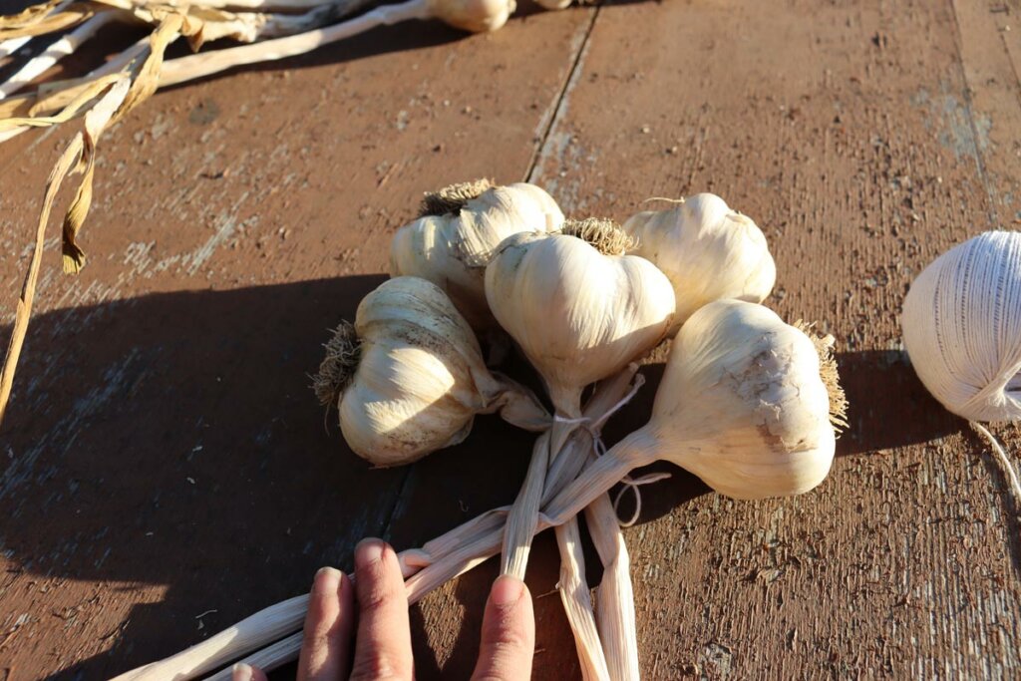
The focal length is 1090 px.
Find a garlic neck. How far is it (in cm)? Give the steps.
Pixel: (602, 475)
Edges: (547, 517), (652, 435)
Apparent span = √((652 − 547)² + (517 − 435)²) = 133 px
Real span ≈ 4.3 cm
Depth = focal length × real span ÷ apparent span = 1090 × 4.3 ÷ 133 = 35.2 cm
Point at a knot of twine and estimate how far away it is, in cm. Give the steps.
Pixel: (602, 450)
Edges: (606, 411), (637, 520)
Apparent span = √((637 − 606)² + (520 − 411)²) = 113 px
Real span ≈ 3.9 cm
Depth = focal length × real span ÷ apparent span = 1090 × 3.9 ÷ 113 = 37.6 cm
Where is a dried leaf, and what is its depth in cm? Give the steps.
Pixel: (90, 167)
Edges: (66, 272), (123, 77)
Apparent span = √((123 − 66)² + (272 − 77)²) = 203 px
Real span ≈ 7.1 cm
Depth = focal length × real span ÷ apparent span = 1090 × 7.1 ÷ 203 = 38.1 cm
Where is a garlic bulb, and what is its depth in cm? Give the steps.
Pixel: (734, 411)
Edges: (546, 510), (833, 362)
Apparent span = √((833 − 546)² + (510 − 362)²) = 323 px
Real span ≈ 9.9 cm
Depth = focal length × real span ÷ apparent span = 1090 × 9.9 ÷ 323 = 33.4 cm
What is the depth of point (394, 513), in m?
0.374
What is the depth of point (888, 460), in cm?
37.9
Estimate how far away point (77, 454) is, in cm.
39.3
